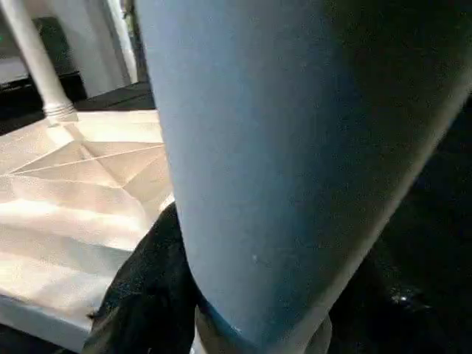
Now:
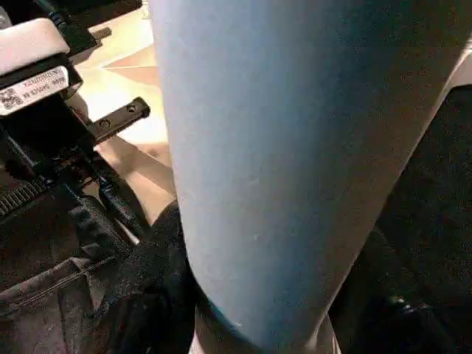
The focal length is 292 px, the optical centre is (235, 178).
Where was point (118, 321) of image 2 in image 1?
on the gripper
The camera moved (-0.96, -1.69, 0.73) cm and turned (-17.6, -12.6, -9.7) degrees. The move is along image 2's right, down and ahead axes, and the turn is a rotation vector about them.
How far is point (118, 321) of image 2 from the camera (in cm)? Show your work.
Same point in image 1: it moves with the camera, so can't triangulate
Depth: about 6.1 cm
